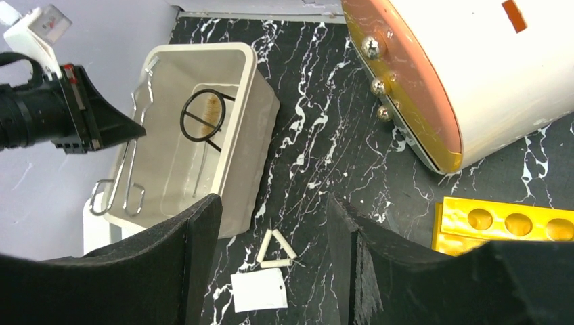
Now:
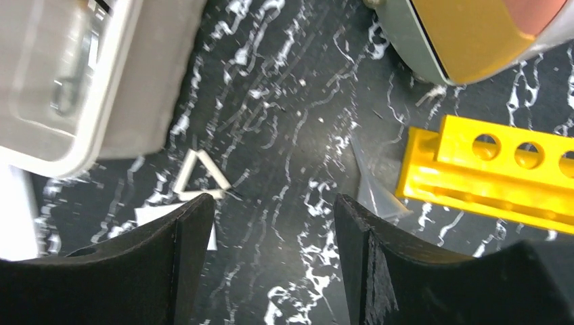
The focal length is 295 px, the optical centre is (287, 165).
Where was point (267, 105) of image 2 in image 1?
[320, 193]
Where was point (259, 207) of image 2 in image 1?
[319, 272]
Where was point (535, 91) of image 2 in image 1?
[545, 164]
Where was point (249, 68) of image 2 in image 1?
[306, 167]
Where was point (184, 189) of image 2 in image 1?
[263, 259]
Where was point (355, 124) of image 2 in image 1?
[389, 203]
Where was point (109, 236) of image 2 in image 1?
[213, 296]
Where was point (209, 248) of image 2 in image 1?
[281, 306]
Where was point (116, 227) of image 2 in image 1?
[218, 289]
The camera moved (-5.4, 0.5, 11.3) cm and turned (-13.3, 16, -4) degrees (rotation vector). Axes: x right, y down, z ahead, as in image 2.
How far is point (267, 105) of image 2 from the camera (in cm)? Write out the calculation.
Same point in image 1: (320, 193)
Lens distortion: small
Without the rotation = (320, 193) rotated by (13.3, -16, 4) degrees = (237, 123)
Parallax in x = 237 - 267 = -30 px
Pixels from centre = 237 - 287 = -50 px
Depth = (focal length * move right - pixels from centre * move ahead) / parallax = (295 * (-5.4) - (-50) * 11.3) / (-30) = (-1593 - (-565)) / (-30) = -1028 / (-30) = 34.3 cm
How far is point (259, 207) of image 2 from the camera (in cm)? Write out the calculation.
Same point in image 1: (319, 272)
Lens distortion: small
Without the rotation = (319, 272) rotated by (13.3, -16, 4) degrees = (231, 199)
Parallax in x = 231 - 259 = -28 px
Pixels from centre = 231 - 287 = -56 px
Depth = (focal length * move right - pixels from centre * move ahead) / parallax = (295 * (-5.4) - (-56) * 11.3) / (-28) = (-1593 - (-632.8)) / (-28) = -960.2 / (-28) = 34.3 cm
